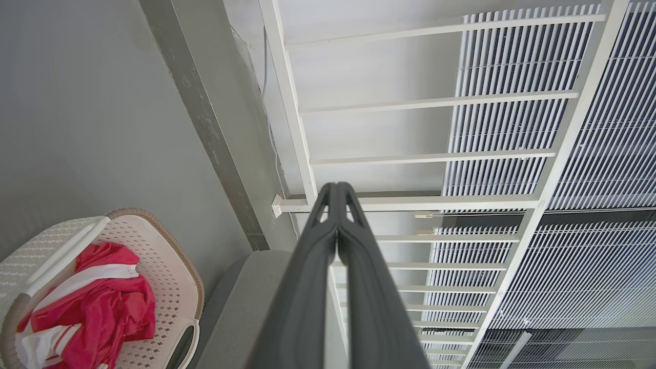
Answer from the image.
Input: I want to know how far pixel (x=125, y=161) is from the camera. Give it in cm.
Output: 48.8
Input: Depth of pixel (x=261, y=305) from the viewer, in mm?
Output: 596
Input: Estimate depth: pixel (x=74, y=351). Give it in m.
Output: 0.316
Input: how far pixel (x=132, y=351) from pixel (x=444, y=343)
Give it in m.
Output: 1.579
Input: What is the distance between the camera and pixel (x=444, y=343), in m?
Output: 1.421
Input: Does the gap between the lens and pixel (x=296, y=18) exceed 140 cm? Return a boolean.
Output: False
